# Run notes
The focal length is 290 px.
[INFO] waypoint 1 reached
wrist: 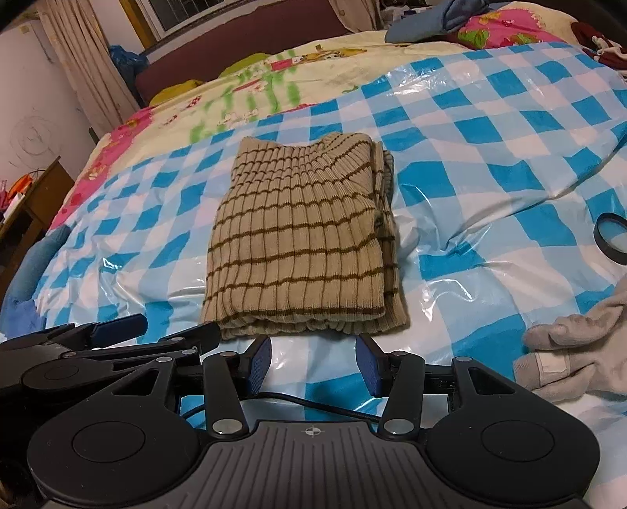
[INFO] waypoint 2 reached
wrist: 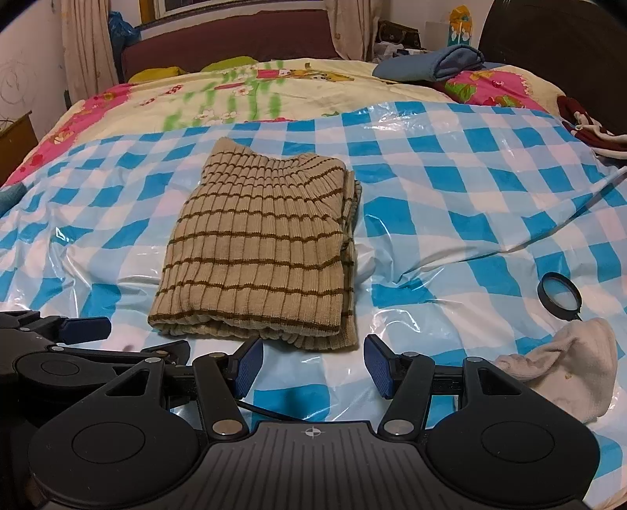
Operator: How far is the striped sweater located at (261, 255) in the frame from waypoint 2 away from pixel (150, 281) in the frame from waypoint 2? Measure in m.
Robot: The distance separating the striped sweater located at (261, 255) in the frame from waypoint 2 and pixel (150, 281) in the frame from waypoint 2 is roughly 0.128 m.
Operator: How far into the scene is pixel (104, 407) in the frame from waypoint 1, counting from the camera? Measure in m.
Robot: Relative to the camera, pixel (104, 407) in the frame from waypoint 1 sits at a depth of 0.051 m.
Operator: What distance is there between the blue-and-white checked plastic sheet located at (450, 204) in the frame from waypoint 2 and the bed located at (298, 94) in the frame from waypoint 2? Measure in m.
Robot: Between the blue-and-white checked plastic sheet located at (450, 204) in the frame from waypoint 2 and the bed located at (298, 94) in the frame from waypoint 2, the distance is 0.419 m.
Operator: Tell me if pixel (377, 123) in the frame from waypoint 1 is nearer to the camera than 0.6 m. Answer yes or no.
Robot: Yes
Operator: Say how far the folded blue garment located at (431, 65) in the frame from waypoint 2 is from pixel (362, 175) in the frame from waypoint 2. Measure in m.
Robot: Measured point to point, the folded blue garment located at (431, 65) in the frame from waypoint 2 and pixel (362, 175) in the frame from waypoint 2 are 0.528 m apart.
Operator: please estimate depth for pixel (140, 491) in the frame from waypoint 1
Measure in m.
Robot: The photo places pixel (140, 491) in the frame from waypoint 1 at a depth of 0.033 m.
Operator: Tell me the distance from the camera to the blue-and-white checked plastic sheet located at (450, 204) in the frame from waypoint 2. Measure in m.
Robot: The z-distance from the camera to the blue-and-white checked plastic sheet located at (450, 204) in the frame from waypoint 2 is 0.339 m.
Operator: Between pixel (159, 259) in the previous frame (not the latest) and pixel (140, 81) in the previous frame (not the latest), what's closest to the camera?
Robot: Of pixel (159, 259) in the previous frame (not the latest) and pixel (140, 81) in the previous frame (not the latest), the shallower in depth is pixel (159, 259) in the previous frame (not the latest).
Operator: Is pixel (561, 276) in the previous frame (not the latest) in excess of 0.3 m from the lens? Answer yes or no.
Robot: No
